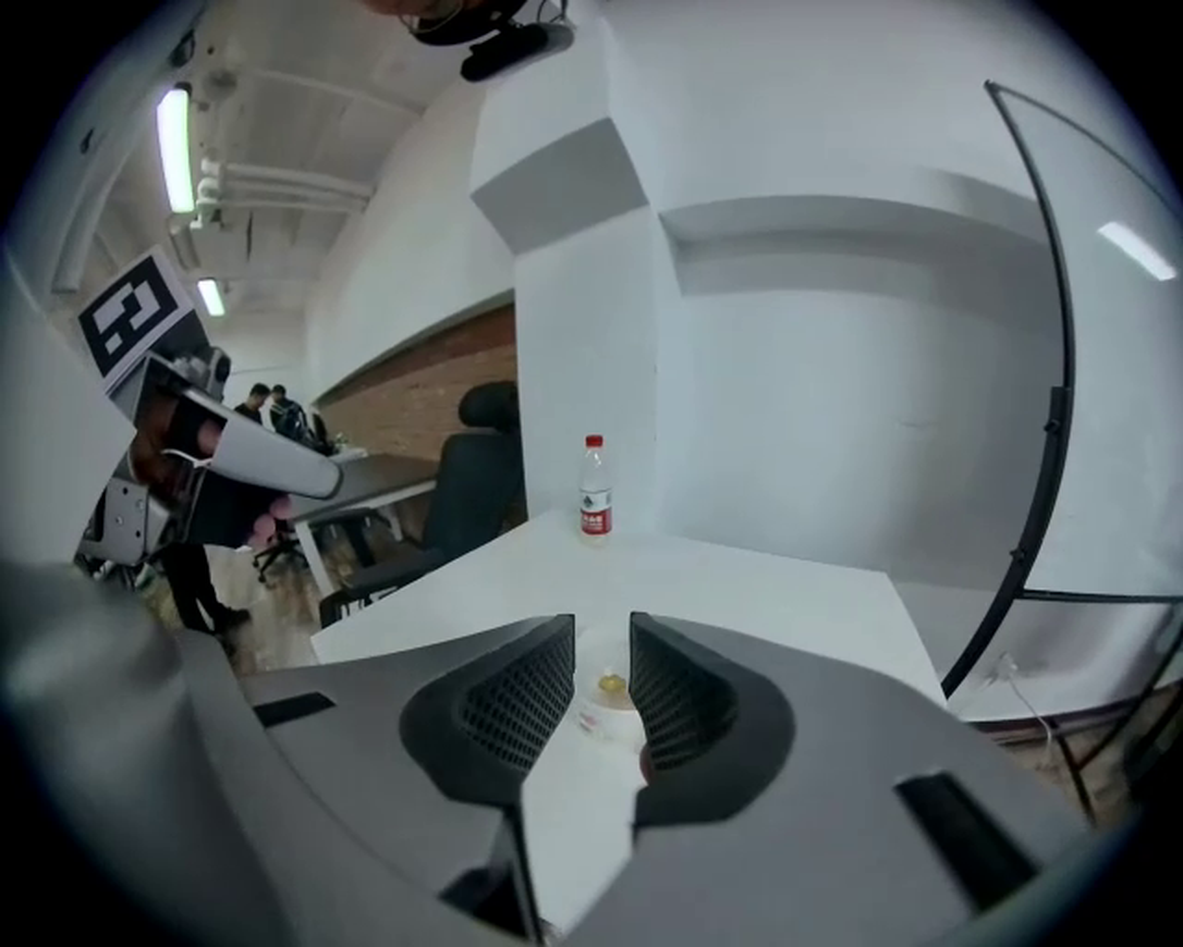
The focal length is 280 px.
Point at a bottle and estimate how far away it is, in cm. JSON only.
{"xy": [594, 474], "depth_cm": 50.9}
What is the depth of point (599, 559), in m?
0.514
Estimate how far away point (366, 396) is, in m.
1.714
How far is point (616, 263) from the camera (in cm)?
50.6
